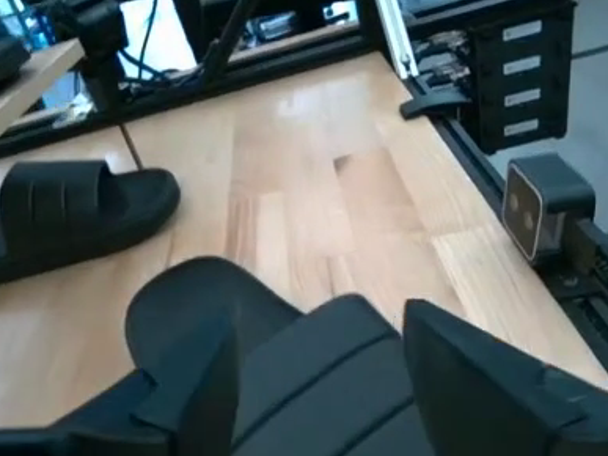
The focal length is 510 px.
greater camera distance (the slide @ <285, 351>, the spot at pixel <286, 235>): the spot at pixel <286, 235>
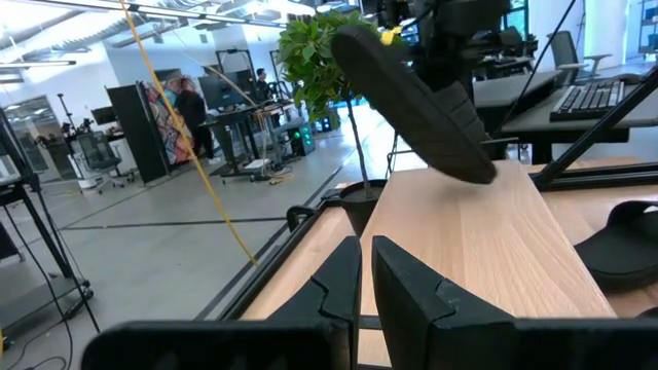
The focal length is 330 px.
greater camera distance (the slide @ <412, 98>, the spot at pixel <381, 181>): the spot at pixel <381, 181>
